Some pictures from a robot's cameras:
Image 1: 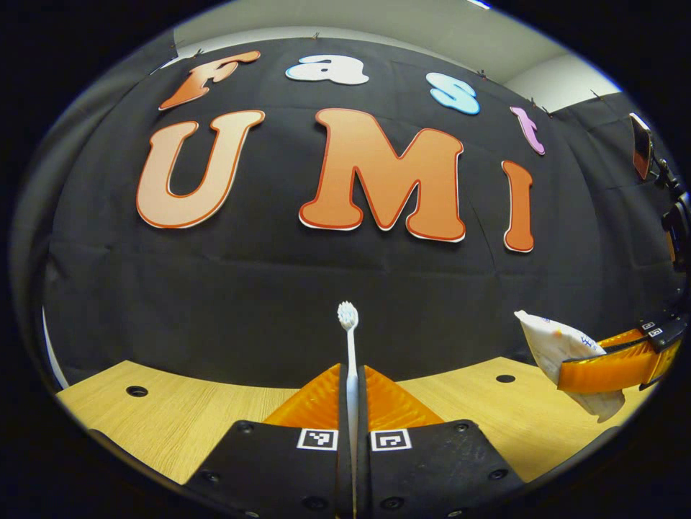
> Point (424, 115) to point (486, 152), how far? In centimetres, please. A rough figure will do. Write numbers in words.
twenty-two centimetres
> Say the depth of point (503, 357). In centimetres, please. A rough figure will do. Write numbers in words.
fifty-five centimetres
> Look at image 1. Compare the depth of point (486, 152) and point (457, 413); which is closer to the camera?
point (457, 413)
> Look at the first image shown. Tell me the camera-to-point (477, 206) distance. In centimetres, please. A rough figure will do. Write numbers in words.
fifty-one centimetres
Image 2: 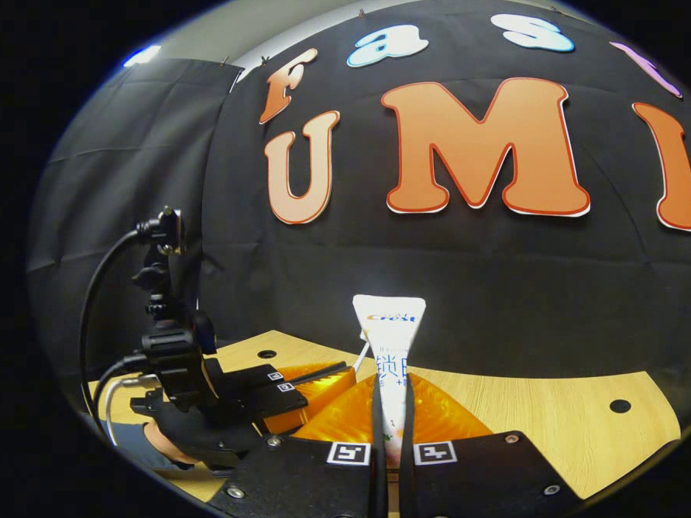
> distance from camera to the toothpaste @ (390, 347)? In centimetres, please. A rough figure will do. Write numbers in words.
fourteen centimetres
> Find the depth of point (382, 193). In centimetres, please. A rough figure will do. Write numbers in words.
forty-six centimetres
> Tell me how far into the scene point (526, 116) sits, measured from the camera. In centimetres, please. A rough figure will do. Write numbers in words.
twenty-six centimetres
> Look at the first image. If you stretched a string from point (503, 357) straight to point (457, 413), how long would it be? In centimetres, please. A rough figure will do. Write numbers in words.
thirty-seven centimetres
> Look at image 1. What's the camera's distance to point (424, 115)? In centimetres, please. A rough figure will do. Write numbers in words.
forty-nine centimetres
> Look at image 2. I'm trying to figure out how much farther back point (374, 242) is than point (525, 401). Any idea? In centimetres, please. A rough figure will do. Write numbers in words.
twenty-two centimetres
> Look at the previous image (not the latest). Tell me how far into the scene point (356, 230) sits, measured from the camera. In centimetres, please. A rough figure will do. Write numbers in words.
forty-five centimetres
